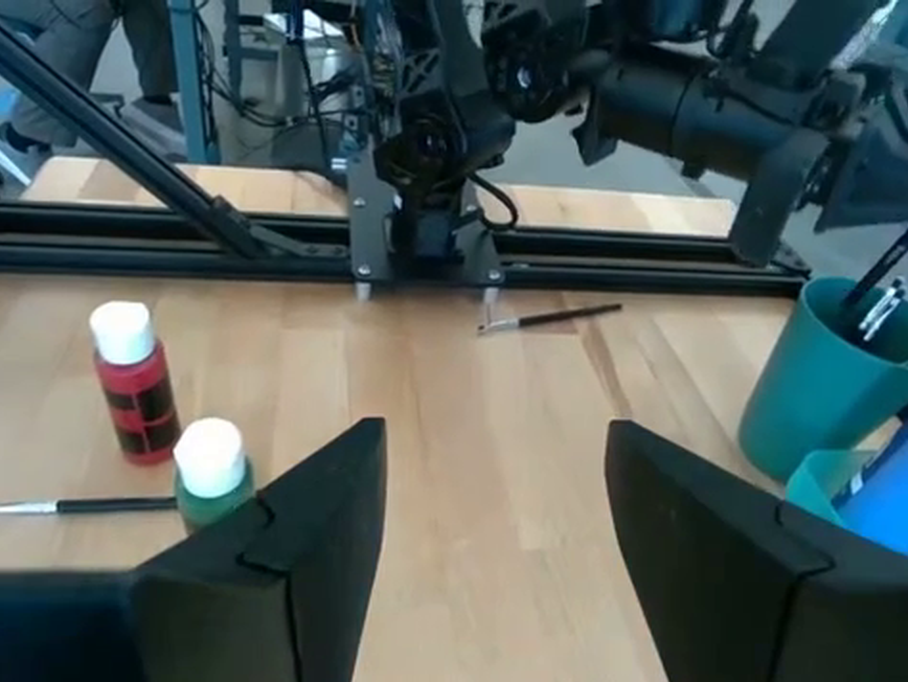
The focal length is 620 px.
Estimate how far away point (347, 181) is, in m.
0.623
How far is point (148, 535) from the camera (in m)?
0.328
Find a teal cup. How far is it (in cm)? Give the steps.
Pixel: (813, 391)
Edge pixels: (742, 447), (904, 300)
Span in pixels = √((904 - 742)² + (447 - 300)²) = 219 px
Real span ≈ 13.4 cm
Distance = focal length × real span / span in pixels = 620 × 13.4 / 219 = 37.9 cm
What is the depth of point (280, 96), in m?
2.314
